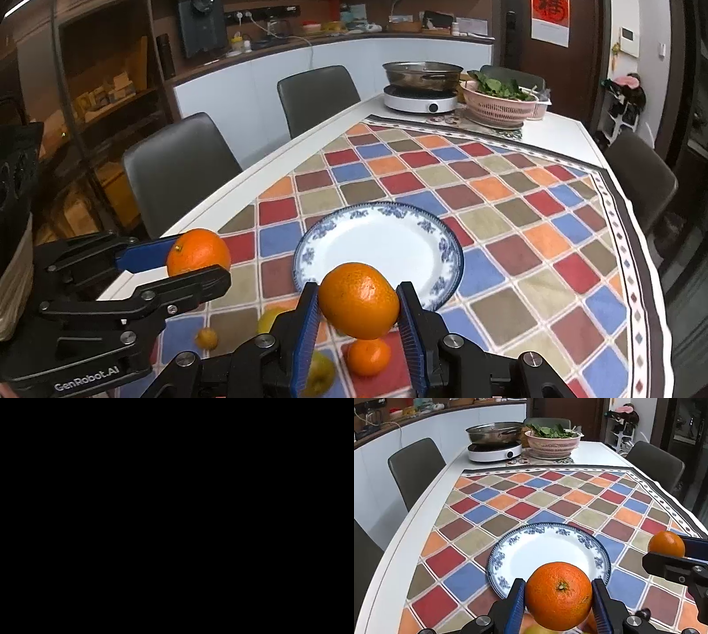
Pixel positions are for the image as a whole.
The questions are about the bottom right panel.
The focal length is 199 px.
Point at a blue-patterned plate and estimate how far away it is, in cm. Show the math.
Location: (502, 561)
Edge pixels: (486, 565), (604, 547)
Span in the image = √((604 - 486)² + (565 - 547)²) = 119 px
True span ≈ 22.2 cm
Distance = focal length · true span / span in the image = 199 · 22.2 / 119 = 37.1 cm
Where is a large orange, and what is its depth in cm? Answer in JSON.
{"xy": [559, 595], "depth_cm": 9.6}
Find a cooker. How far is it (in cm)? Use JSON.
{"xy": [494, 443], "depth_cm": 72.5}
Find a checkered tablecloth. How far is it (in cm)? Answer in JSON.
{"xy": [528, 501], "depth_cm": 52.8}
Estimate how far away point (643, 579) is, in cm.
33.6
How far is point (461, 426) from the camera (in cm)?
156.7
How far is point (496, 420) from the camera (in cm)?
162.7
